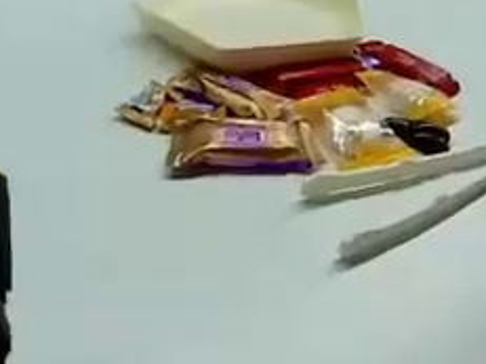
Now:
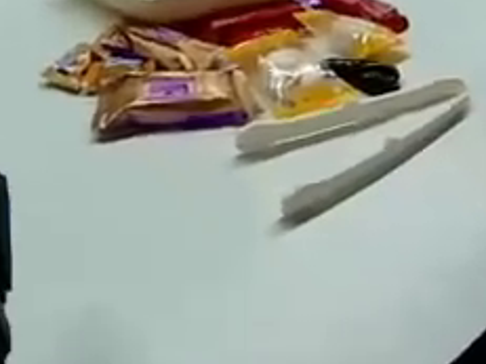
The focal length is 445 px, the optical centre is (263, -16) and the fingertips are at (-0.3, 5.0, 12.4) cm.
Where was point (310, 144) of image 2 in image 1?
[366, 195]
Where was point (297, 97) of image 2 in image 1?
[358, 152]
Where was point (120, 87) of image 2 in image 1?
[194, 129]
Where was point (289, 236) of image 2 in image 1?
[341, 277]
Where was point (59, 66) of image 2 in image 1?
[134, 103]
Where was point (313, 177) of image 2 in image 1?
[368, 225]
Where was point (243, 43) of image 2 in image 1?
[309, 97]
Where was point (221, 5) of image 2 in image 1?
[289, 59]
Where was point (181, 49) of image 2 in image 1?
[252, 98]
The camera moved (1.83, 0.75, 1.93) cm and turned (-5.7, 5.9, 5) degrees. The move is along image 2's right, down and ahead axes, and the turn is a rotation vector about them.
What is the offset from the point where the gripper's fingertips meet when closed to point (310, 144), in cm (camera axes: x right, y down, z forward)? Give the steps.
Same point in image 1: (366, 195)
Lens distortion: too large to triangulate
Estimated depth ≈ 21.6 cm
Right of the camera ≈ 2.4 cm
Down from the camera ≈ 8.2 cm
From the fingertips = (right, down, depth) - fingertips = (2.4, 8.2, 21.6) - (-0.3, 5.0, 12.4) = (2.7, 3.2, 9.2) cm
Would closing now pinch that exact spot? no
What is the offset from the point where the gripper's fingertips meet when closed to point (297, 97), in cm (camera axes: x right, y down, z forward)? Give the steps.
Same point in image 1: (358, 152)
Lens distortion: too large to triangulate
Estimated depth ≈ 24.0 cm
Right of the camera ≈ 1.9 cm
Down from the camera ≈ 6.3 cm
From the fingertips = (right, down, depth) - fingertips = (1.9, 6.3, 24.0) - (-0.3, 5.0, 12.4) = (2.2, 1.3, 11.6) cm
Would closing now pinch that exact spot? no
